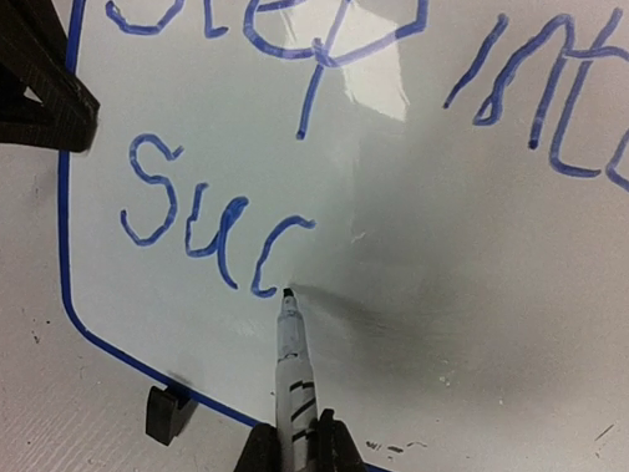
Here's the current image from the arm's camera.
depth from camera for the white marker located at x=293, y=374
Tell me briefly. The camera is separated from the white marker located at x=293, y=374 by 4.1 inches.
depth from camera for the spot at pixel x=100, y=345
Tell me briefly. The camera is separated from the spot at pixel x=100, y=345 by 7.4 inches.
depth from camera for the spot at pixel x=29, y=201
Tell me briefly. The camera is separated from the spot at pixel x=29, y=201 by 9.7 inches.
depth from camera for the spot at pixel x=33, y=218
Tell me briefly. The camera is separated from the spot at pixel x=33, y=218 by 9.5 inches.
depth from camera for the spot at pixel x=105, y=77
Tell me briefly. The camera is separated from the spot at pixel x=105, y=77 by 5.1 inches.
